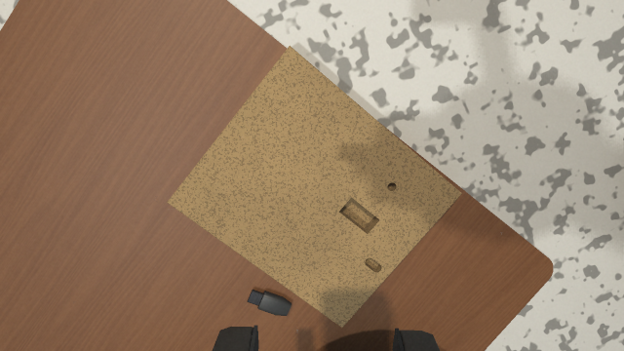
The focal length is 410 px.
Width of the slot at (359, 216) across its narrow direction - 1.0 cm
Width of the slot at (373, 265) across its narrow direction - 0.5 cm
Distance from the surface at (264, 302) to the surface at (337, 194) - 7.6 cm
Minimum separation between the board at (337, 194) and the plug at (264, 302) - 1.0 cm
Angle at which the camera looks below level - 77°
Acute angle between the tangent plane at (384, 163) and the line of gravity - 90°
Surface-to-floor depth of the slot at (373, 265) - 0.6 cm
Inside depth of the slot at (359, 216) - 1.0 cm
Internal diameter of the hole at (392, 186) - 0.5 cm
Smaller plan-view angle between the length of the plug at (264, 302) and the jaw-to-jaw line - 22°
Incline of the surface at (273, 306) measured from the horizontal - 1°
